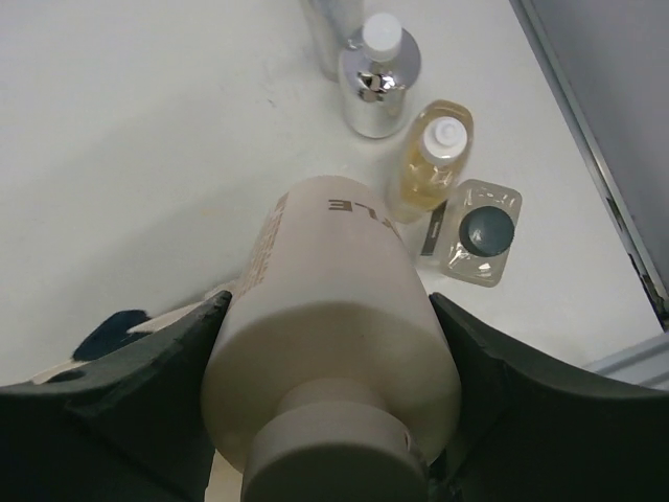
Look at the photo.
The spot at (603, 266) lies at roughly 0.442 meters from the camera.
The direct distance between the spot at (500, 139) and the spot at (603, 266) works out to 0.179 meters.
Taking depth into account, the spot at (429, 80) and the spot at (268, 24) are 0.199 meters apart.
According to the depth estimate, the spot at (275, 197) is 0.468 meters from the camera.
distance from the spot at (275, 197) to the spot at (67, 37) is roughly 0.328 meters
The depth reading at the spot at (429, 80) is 0.458 meters.
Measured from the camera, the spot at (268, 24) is 0.473 meters away.
